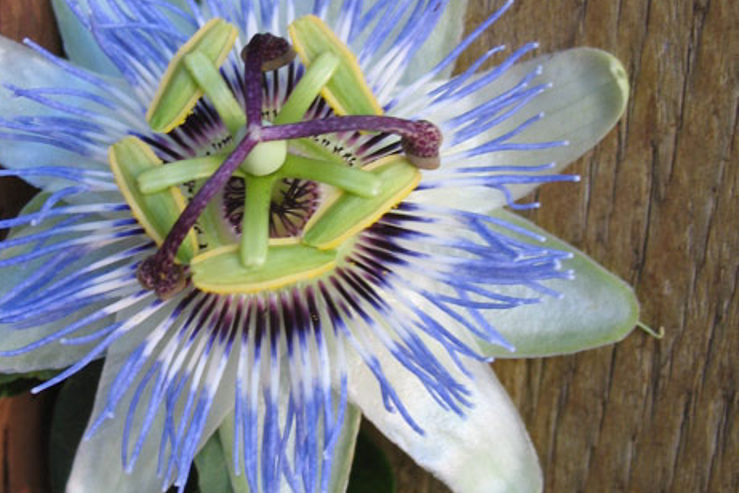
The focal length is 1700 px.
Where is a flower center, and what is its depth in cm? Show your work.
Location: (266, 165)
Edges: (147, 232), (375, 101)
Size in the image = √((375 − 147)² + (232 − 101)²) = 263 px
Physical size ≈ 2.9 cm
Distance from the camera = focal length × physical size ÷ size in the image = 1700 × 2.9 ÷ 263 = 18.7 cm
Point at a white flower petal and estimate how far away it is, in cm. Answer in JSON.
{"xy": [103, 460], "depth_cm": 20.1}
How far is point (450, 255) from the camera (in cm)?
20.1
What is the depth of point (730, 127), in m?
0.199
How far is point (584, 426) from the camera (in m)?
0.212
